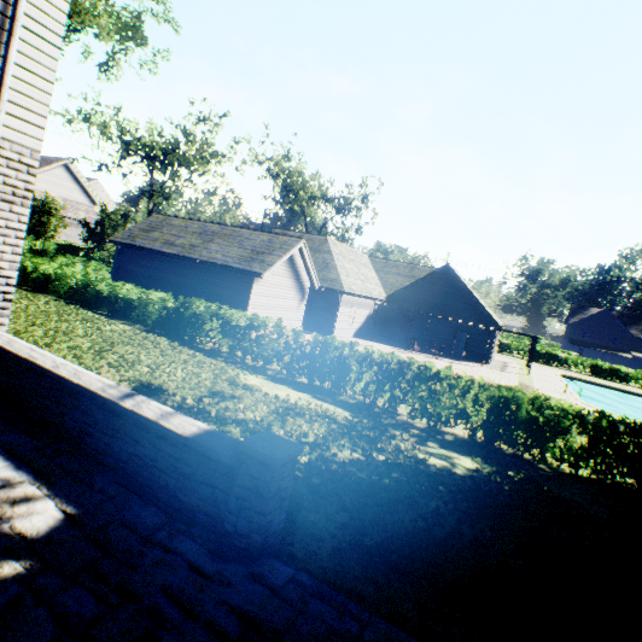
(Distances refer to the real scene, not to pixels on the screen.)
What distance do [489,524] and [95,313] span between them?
57.2ft

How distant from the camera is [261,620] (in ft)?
9.84

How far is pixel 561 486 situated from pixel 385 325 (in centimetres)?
2738

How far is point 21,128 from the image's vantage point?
555 cm

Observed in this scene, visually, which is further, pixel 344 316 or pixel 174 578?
pixel 344 316

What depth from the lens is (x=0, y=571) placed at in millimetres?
3040

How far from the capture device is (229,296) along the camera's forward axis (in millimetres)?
19356

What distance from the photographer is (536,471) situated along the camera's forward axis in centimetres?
991

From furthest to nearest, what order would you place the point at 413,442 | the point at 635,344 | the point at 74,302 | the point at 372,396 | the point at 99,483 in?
the point at 635,344, the point at 74,302, the point at 372,396, the point at 413,442, the point at 99,483

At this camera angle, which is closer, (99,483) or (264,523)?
(264,523)

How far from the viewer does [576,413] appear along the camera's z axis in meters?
9.86

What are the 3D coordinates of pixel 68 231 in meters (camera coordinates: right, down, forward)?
(-30.63, -11.09, 48.80)

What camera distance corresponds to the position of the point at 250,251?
65.6ft

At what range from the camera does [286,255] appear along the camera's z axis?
1939 centimetres

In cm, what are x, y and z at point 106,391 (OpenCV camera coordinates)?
(-244, 80, 464)

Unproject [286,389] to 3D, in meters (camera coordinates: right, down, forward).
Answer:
(-1.03, 2.08, 12.16)

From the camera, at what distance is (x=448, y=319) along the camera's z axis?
99.5 ft

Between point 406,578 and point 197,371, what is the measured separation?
8232 mm

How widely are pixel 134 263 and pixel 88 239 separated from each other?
15.1 meters

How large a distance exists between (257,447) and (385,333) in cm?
3344

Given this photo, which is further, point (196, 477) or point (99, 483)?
point (99, 483)

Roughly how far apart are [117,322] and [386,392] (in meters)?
11.3

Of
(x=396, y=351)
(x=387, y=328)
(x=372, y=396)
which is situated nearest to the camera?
(x=372, y=396)
